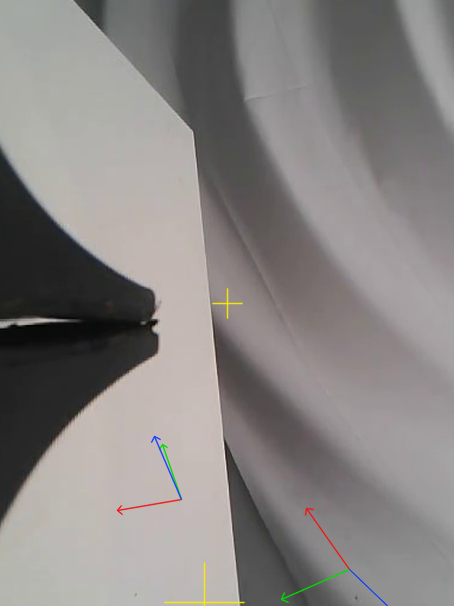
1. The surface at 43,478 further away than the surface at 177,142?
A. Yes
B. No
B
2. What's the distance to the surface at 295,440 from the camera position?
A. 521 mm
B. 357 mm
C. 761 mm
C
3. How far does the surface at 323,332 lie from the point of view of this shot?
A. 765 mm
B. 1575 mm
A
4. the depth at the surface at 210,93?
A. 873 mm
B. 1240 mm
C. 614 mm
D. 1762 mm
A
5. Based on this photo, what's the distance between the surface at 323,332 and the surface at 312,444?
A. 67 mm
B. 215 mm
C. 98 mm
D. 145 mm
D
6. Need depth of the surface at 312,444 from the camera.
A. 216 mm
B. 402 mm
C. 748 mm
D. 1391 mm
C
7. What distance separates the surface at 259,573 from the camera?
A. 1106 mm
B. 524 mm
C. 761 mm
C
